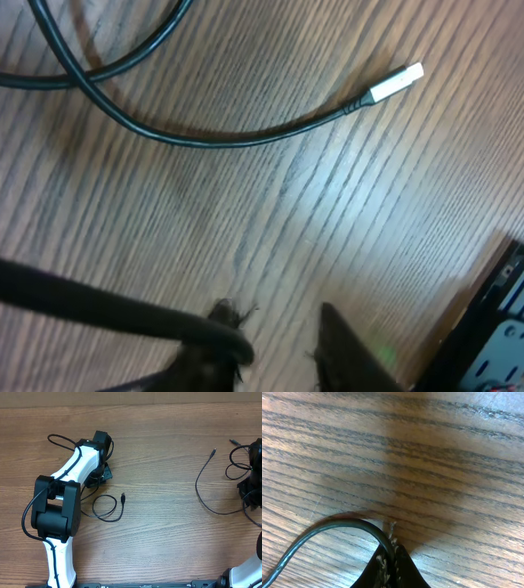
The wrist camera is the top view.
Q1. Please estimate the fingertips' distance from the silver plug @ column 411, row 75. Measure in meters. Digits only.
A1. 0.144

